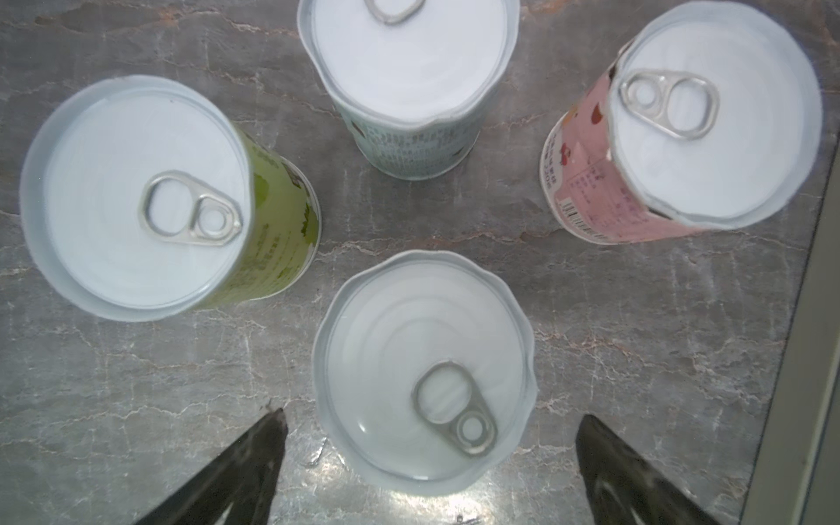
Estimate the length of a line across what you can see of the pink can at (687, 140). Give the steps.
Physical size ≈ 7.3 cm
Endpoints: (608, 70), (771, 214)
Size in the image = √((771 - 608)² + (214 - 70)²) = 217 px
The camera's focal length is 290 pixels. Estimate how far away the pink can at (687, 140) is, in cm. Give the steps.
Depth = focal length × physical size / size in the image = 290 × 7.3 / 217 = 9.8 cm
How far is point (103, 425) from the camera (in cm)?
15.3
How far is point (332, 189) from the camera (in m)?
0.16
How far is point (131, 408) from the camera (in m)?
0.15
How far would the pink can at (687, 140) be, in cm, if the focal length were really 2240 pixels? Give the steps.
Depth = focal length × physical size / size in the image = 2240 × 7.3 / 217 = 75.4 cm
